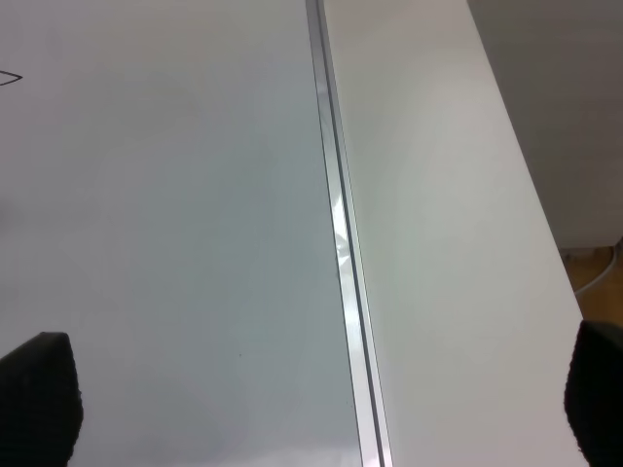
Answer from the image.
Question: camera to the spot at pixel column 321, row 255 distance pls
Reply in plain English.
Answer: It's 43.9cm away.

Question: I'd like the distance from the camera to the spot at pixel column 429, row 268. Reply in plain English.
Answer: 44.6cm, roughly.

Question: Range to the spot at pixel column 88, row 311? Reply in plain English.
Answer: About 39.7cm from the camera.

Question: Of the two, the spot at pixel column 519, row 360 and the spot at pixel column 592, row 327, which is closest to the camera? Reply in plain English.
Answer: The spot at pixel column 592, row 327 sits closer.

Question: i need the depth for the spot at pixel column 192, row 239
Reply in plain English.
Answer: It's roughly 43.8cm from the lens.

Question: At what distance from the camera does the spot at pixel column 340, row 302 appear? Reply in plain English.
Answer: Its depth is about 41.9cm.

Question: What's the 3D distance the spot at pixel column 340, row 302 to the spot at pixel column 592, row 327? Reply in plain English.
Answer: About 30.6cm, straight-line.

